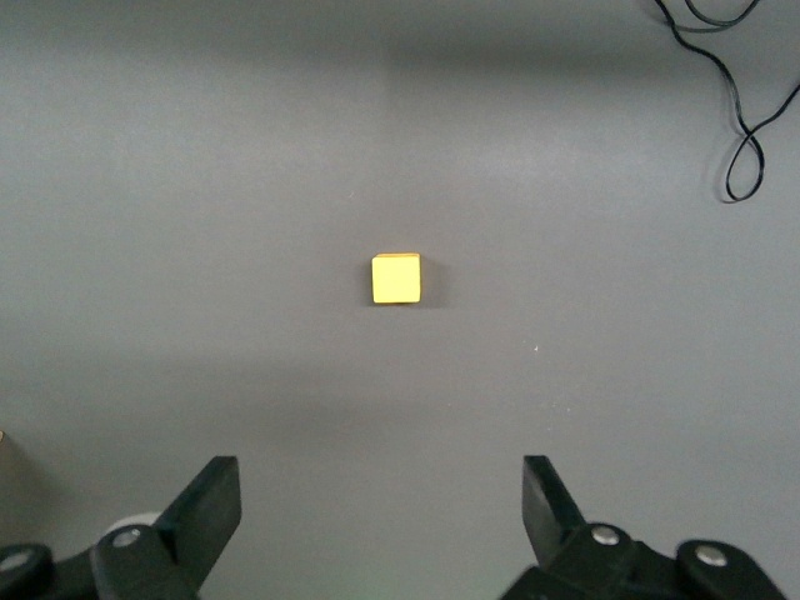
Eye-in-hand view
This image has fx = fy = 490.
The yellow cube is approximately 2.0 in in width.
